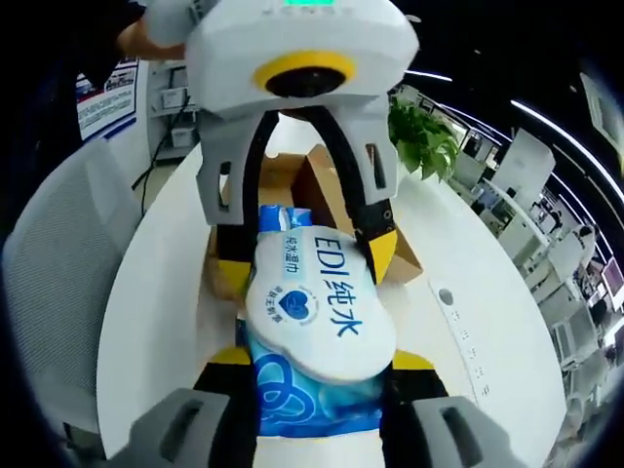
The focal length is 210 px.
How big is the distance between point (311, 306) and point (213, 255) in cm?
14.8

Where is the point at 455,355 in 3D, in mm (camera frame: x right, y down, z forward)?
(226, 173, 260)

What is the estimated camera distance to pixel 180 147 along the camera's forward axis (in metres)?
1.819

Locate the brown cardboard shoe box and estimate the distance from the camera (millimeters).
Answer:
(317, 172), 377 millimeters

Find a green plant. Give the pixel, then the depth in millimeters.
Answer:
(424, 136), 460 millimeters

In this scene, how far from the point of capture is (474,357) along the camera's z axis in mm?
261

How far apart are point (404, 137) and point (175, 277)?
0.622m

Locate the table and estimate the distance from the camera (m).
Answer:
(156, 292), 0.217 m

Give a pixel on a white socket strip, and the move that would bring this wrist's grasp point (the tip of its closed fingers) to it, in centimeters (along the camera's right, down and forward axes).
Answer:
(458, 327), offset (24.4, 8.3, 17.5)

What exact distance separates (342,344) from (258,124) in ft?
0.351

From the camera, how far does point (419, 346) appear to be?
263 millimetres

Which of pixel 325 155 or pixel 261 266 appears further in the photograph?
pixel 325 155

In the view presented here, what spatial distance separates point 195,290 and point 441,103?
22.207ft

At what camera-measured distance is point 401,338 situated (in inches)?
10.53

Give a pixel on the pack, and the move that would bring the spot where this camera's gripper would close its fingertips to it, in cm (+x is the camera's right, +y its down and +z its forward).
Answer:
(317,312), offset (-1.3, -2.7, -3.5)

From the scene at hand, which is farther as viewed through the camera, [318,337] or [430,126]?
[430,126]

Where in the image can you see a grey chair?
[58,263]

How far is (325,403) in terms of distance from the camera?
7.1 cm

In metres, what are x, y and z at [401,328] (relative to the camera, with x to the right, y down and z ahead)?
(0.121, 0.115, 0.281)

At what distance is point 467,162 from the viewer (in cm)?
265.5

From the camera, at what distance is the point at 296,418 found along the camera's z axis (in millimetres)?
68

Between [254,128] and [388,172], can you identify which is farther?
[388,172]

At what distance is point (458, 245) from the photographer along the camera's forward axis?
50.3cm
